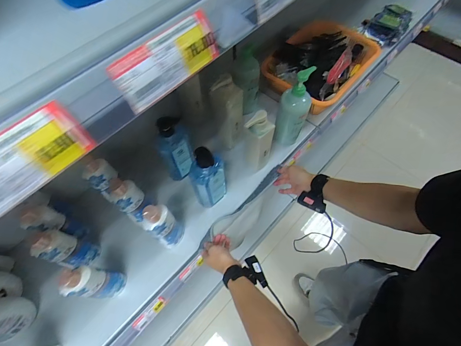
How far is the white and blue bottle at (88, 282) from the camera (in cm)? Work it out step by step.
Endpoints: (59, 280), (126, 283)
Real size ≈ 14.4 cm
Apparent size = √((126 - 59)² + (283 - 280)²) = 67 px
Focal length ≈ 260 px
Distance from the camera = focal length · real size / apparent size = 260 · 14.4 / 67 = 55.9 cm
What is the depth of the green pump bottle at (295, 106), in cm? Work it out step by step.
Endpoints: (309, 67), (283, 145)
Real size ≈ 23.4 cm
Apparent size = √((309 - 283)² + (145 - 67)²) = 82 px
Distance from the camera = focal length · real size / apparent size = 260 · 23.4 / 82 = 74.2 cm
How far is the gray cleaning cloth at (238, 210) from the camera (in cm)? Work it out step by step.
Endpoints: (199, 245), (278, 171)
Real size ≈ 32.7 cm
Apparent size = √((278 - 199)² + (245 - 171)²) = 108 px
Distance from the camera = focal length · real size / apparent size = 260 · 32.7 / 108 = 78.7 cm
